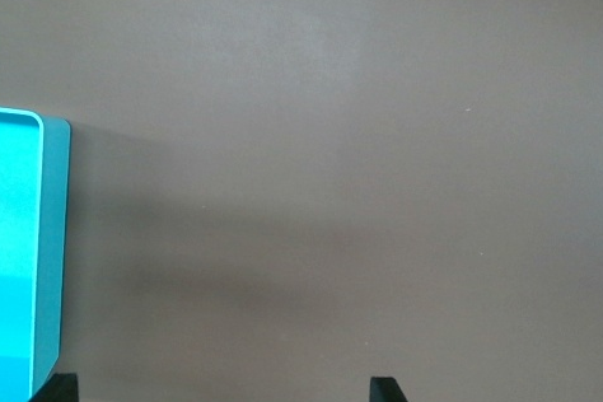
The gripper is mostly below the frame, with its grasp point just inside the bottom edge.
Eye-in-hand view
What's the sideways correction so the jaws line up with the cyan bin located at 50,257?
=> 21.8 centimeters left, roughly.
Along the direction of approach, how far does the cyan bin located at 50,257 lie ahead of the tips?
=> That'd be 37.4 centimeters.
